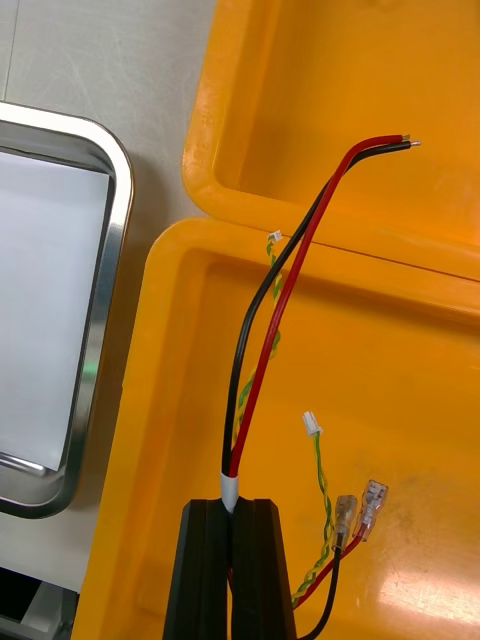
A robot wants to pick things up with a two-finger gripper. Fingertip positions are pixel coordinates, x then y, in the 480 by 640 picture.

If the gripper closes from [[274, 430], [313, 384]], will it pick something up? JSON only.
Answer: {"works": false, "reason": "slips"}

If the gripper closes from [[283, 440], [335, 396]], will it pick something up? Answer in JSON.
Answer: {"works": true}

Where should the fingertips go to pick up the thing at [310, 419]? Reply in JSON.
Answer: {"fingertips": [[274, 432], [348, 409]]}

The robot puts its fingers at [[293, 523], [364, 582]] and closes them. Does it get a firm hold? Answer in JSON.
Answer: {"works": true}

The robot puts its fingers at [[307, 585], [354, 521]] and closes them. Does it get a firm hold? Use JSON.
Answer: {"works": false, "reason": "too_narrow"}

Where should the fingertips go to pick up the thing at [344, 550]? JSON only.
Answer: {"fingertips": [[305, 540], [381, 551]]}

